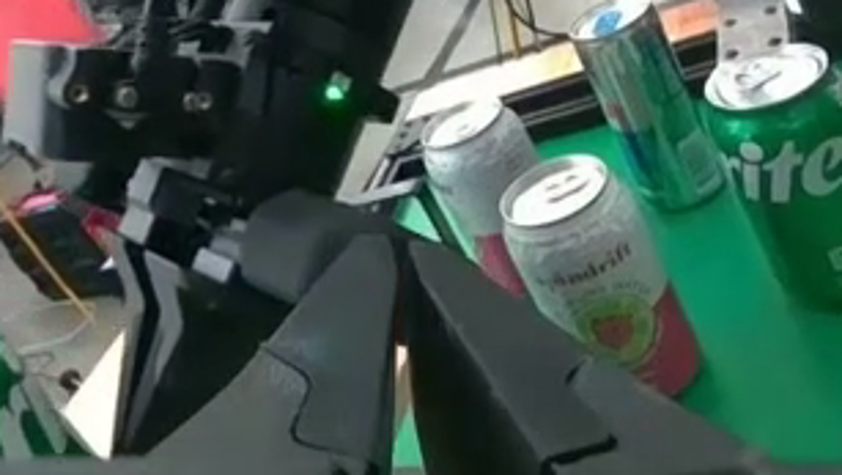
The physical width of the blue-and-silver Red Bull can at (618, 31) comes out to 5 cm.
Measured in 3D, the distance from the green Sprite can at (788, 116) to the blue-and-silver Red Bull can at (618, 31) is 15 cm.
The longest measurement of the blue-and-silver Red Bull can at (618, 31) is around 14 cm.
Between the green Sprite can at (788, 116) and the blue-and-silver Red Bull can at (618, 31), the one lying at greater depth is the blue-and-silver Red Bull can.
